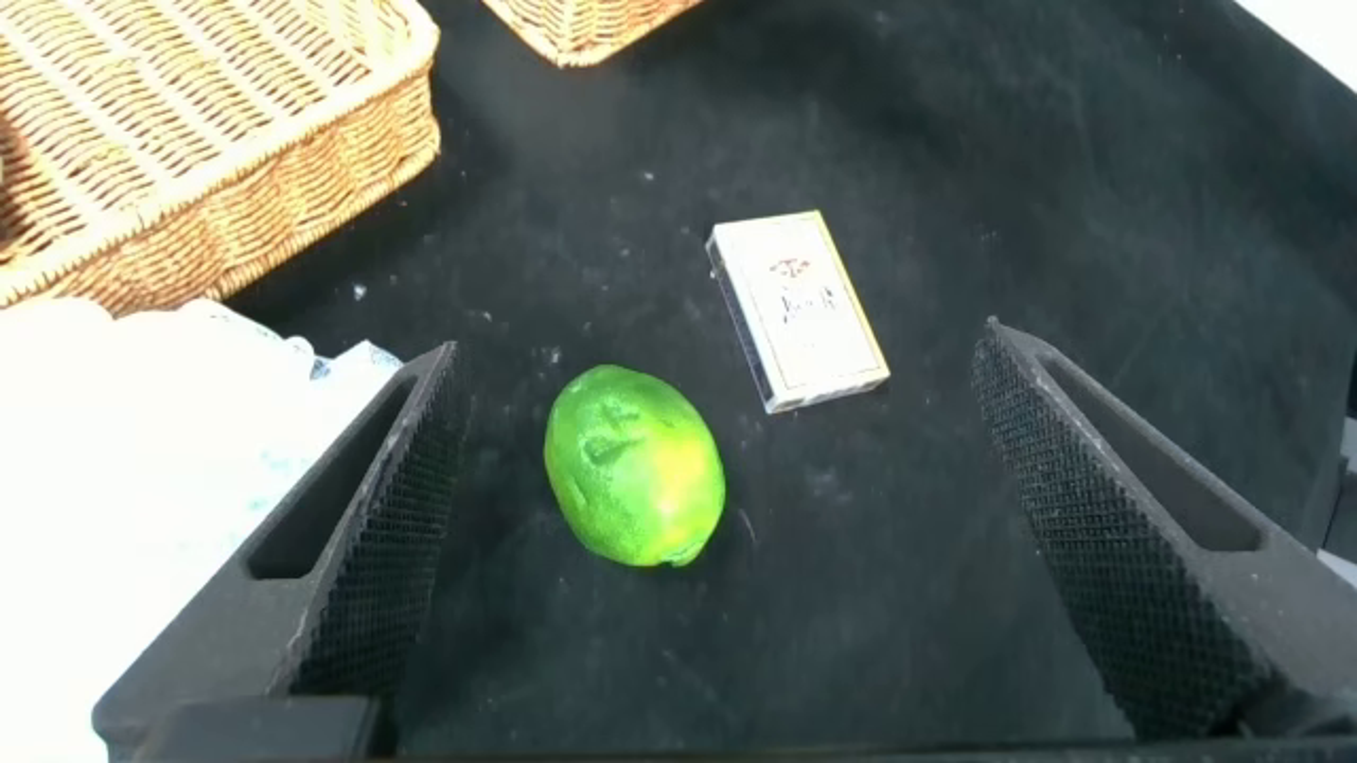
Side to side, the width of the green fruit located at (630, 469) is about 6.6 centimeters.
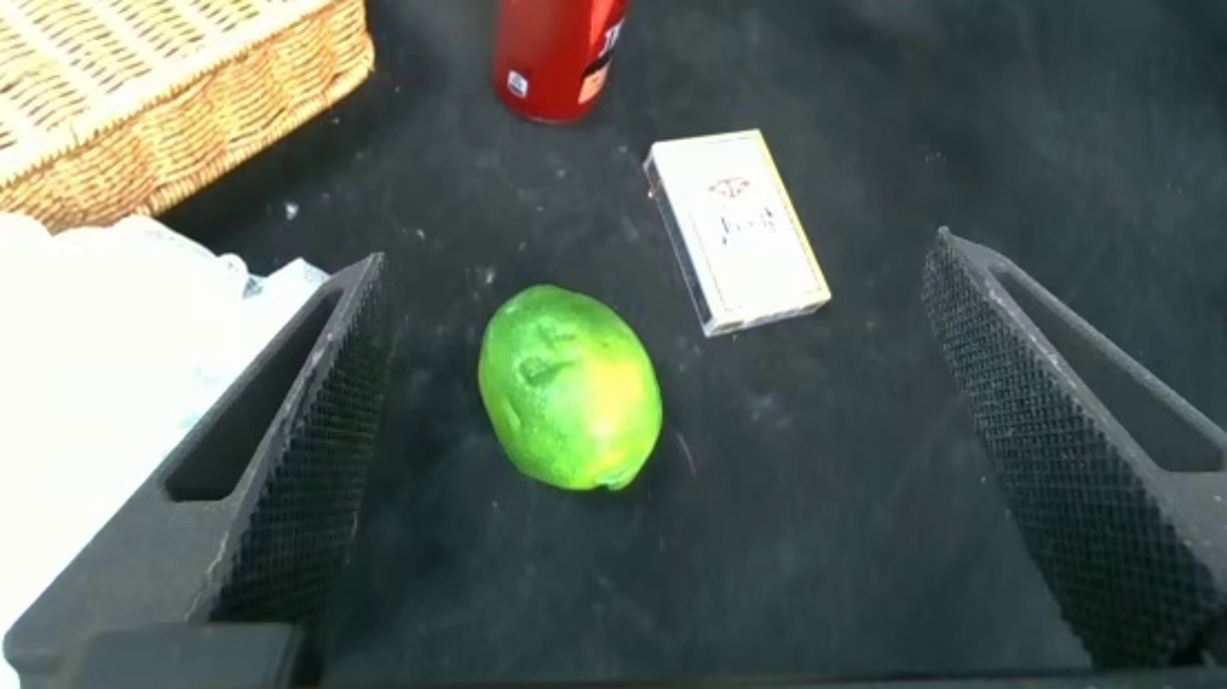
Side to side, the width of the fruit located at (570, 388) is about 6.0 centimeters.
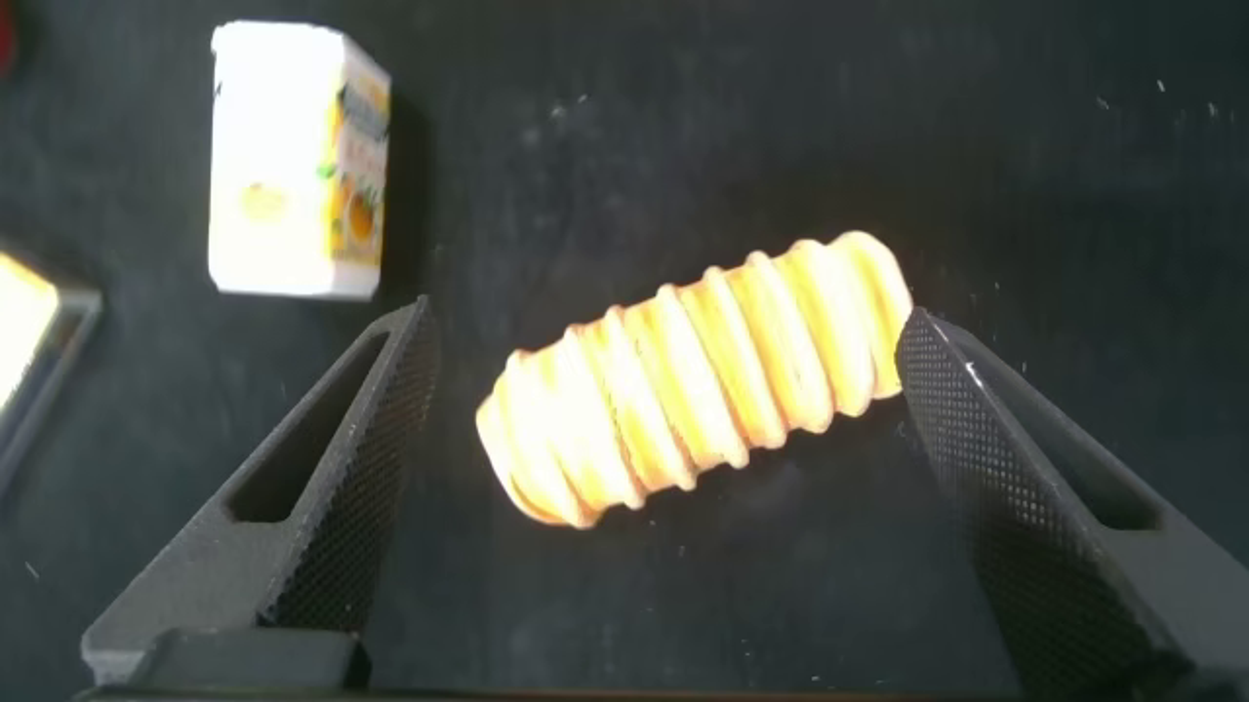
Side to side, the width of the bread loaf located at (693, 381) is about 6.1 centimeters.
